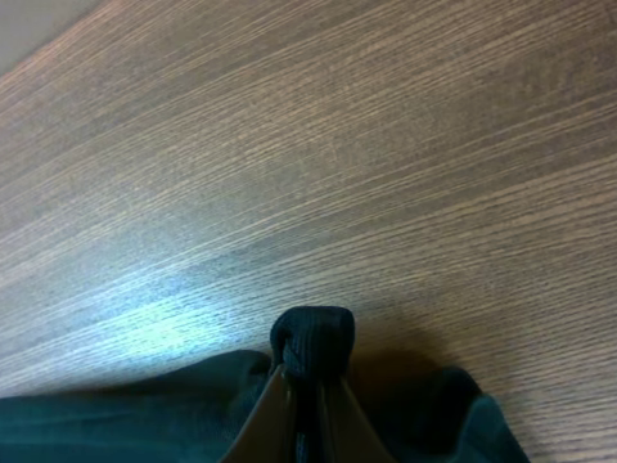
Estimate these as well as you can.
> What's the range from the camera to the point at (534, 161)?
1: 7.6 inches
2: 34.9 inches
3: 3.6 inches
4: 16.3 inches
1
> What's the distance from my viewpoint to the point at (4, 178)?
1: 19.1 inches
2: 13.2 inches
2
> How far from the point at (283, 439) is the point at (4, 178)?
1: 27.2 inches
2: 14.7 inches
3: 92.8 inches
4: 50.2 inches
2
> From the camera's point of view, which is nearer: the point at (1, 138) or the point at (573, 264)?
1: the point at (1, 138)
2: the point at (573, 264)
2
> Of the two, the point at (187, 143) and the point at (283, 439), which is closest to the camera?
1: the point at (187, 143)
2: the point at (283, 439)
2
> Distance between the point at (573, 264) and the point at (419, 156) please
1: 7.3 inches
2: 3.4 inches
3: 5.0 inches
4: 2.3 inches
2
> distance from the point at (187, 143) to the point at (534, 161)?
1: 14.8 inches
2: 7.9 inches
2
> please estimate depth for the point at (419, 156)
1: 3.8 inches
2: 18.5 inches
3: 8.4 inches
3
